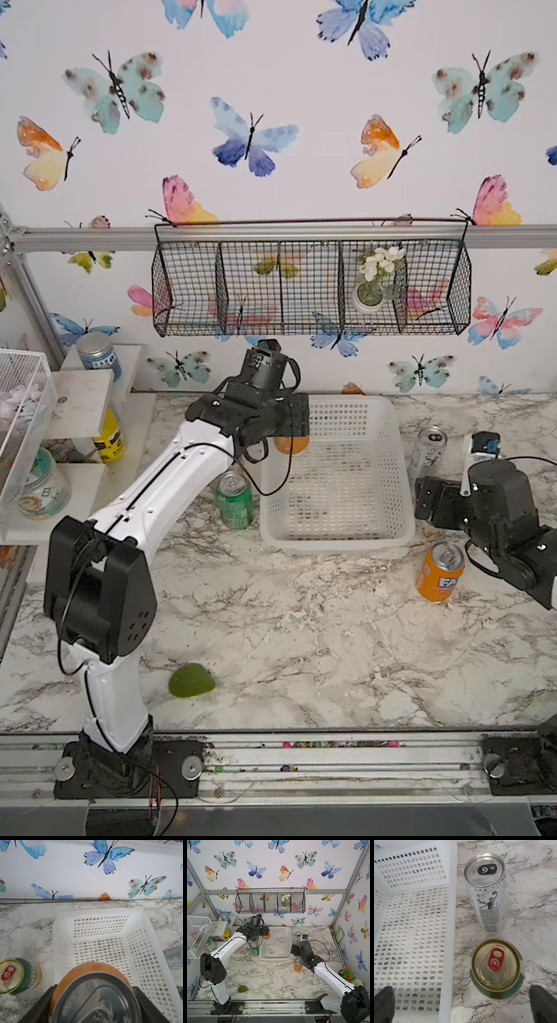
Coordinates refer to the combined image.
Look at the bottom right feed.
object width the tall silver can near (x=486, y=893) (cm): 5
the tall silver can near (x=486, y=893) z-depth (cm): 19
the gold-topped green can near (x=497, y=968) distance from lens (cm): 17
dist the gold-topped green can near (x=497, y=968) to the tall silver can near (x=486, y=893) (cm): 8
